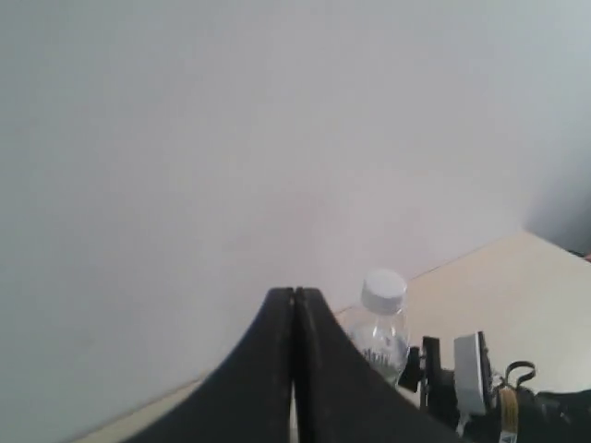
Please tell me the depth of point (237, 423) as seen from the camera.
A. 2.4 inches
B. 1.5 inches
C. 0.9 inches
A
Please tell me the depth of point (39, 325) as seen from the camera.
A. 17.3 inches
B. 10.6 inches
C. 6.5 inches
A
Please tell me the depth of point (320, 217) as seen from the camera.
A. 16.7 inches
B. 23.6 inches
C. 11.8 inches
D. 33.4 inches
B
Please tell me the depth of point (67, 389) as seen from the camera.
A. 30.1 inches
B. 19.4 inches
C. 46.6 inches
B
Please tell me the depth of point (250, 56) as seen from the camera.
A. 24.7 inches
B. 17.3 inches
B
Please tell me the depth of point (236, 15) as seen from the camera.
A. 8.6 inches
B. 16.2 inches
B
